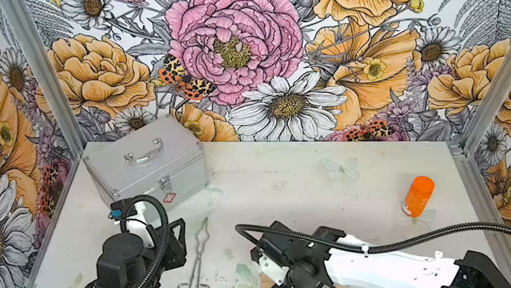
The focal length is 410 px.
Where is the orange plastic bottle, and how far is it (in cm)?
(422, 187), 101.5 cm
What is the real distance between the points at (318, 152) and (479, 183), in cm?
48.6
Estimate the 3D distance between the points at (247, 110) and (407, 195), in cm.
49.5
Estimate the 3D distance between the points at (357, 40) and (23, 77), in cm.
81.3
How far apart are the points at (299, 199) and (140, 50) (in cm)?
55.8
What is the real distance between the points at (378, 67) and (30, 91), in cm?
88.1
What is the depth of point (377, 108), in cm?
117.9
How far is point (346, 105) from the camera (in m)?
1.162
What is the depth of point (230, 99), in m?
1.139
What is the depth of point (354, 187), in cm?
114.5
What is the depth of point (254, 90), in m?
1.119
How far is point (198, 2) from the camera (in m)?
0.939
